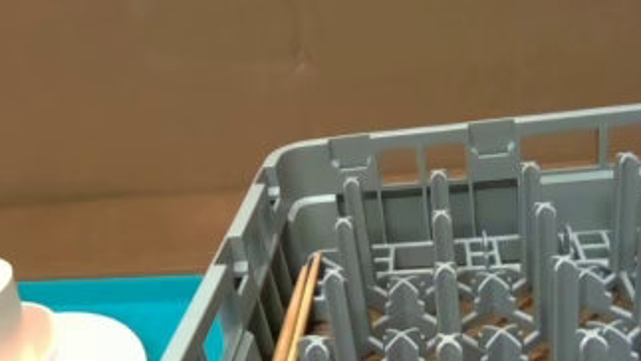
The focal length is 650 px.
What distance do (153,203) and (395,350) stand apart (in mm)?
394

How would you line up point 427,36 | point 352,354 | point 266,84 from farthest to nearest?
point 266,84 → point 427,36 → point 352,354

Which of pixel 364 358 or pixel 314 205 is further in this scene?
pixel 314 205

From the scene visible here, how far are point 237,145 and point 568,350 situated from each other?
42.6 cm

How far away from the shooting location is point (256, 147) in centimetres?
65.3

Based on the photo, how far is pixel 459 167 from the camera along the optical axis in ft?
1.523

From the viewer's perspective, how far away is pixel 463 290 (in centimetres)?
41.8

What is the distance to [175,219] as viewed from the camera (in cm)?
62.8

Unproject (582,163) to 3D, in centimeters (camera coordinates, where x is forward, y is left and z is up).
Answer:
(48.5, -19.2, 1.2)

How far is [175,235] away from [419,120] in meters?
0.252

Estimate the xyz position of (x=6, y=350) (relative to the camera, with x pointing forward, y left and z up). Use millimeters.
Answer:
(341, 173, -94)

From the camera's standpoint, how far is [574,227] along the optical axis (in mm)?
444

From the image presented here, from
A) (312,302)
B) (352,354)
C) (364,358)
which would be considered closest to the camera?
(352,354)

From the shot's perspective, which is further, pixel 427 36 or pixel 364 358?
pixel 427 36

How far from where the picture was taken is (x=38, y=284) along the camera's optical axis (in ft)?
1.685

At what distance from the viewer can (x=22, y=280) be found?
565 millimetres

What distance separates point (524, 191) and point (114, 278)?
1.024ft

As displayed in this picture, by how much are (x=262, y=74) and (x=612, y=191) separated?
1.076 feet

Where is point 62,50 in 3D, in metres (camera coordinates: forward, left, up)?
(0.649, 0.265, 0.133)

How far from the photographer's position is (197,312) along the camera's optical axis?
0.282 m

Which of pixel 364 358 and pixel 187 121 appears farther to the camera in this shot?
pixel 187 121

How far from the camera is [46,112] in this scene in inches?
26.91

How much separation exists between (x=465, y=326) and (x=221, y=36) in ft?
1.196
